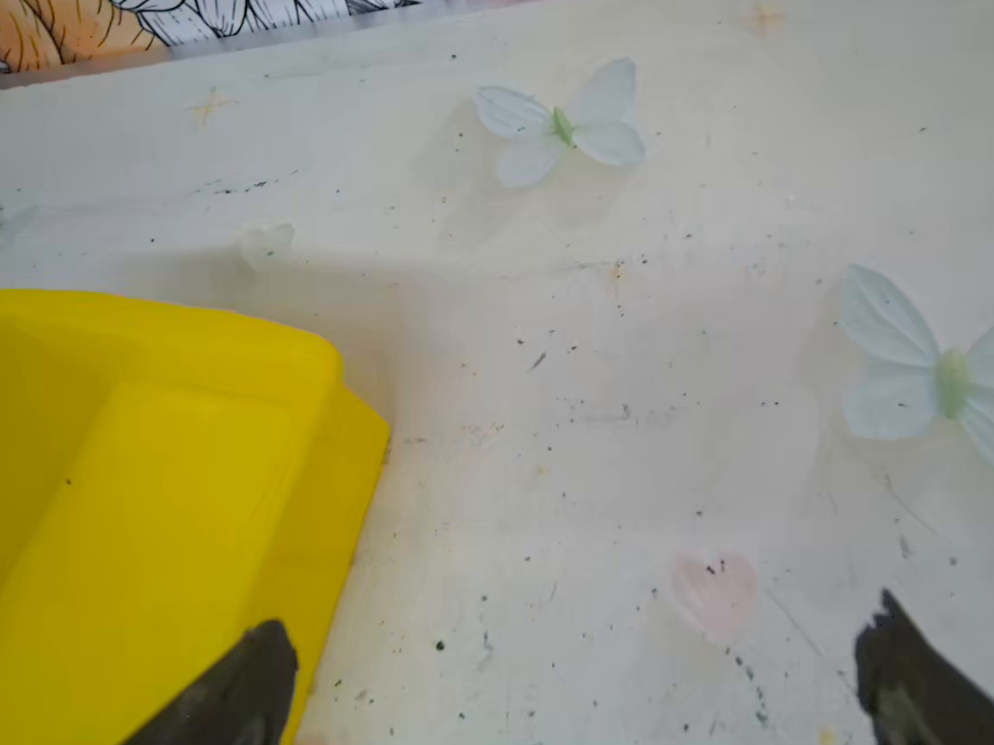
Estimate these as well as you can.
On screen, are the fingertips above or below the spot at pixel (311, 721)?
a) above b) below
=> a)
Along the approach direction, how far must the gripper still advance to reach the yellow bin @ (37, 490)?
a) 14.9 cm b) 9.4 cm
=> a)
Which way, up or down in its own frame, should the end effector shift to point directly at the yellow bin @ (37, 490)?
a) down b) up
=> a)
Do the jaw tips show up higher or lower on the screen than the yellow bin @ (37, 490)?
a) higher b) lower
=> b)
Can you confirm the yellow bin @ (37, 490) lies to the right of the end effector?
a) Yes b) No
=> b)
